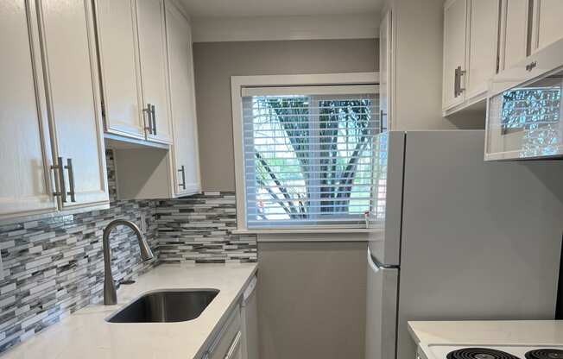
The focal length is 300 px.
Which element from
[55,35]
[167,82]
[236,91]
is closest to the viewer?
[55,35]

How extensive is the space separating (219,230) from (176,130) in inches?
31.7

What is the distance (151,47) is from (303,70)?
997 mm

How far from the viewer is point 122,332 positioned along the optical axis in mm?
1163

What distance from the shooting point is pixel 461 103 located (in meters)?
1.43

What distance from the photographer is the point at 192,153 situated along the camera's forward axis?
2000 mm

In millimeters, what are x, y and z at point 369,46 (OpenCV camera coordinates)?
(594, -905, 2047)

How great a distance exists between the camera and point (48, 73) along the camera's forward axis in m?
0.87

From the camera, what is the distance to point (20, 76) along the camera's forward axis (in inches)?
31.0

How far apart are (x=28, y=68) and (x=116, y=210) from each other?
106cm

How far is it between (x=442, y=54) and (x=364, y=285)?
156 centimetres

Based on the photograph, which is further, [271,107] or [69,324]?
[271,107]

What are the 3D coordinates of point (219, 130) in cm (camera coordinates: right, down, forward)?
(-44, -35, 215)

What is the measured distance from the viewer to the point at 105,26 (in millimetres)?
1144

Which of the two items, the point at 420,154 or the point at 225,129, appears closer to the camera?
the point at 420,154

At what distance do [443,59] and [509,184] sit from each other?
768 millimetres

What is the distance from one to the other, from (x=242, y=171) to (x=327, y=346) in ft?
4.72

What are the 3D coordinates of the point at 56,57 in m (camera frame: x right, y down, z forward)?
(-0.67, -0.36, 0.90)

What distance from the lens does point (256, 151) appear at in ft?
7.24

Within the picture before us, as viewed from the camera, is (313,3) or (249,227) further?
(249,227)

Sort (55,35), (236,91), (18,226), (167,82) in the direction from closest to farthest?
(55,35) → (18,226) → (167,82) → (236,91)

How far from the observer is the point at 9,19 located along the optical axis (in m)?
0.76

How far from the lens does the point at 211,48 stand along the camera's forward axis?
2094mm
